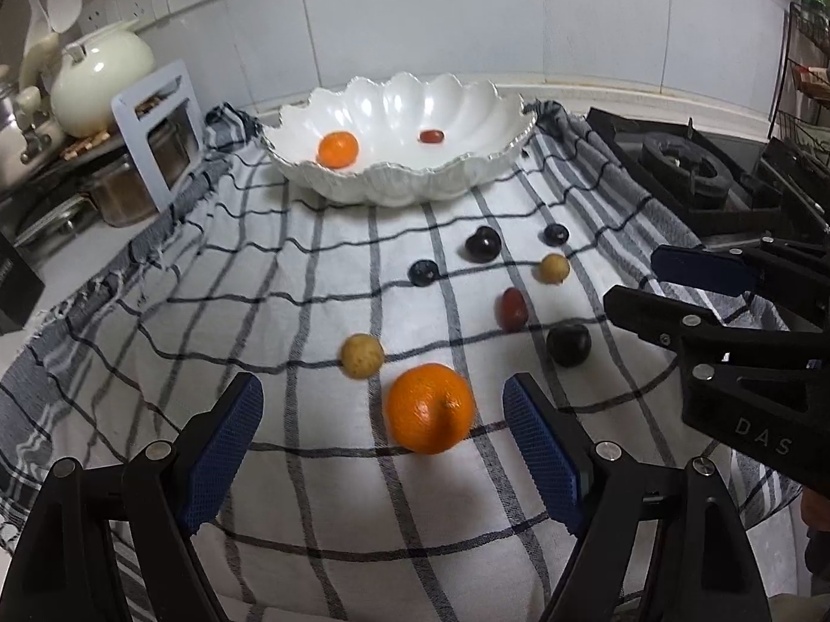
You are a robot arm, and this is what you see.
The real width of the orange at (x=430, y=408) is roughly 5 centimetres.
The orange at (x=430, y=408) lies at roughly 16 centimetres from the camera.
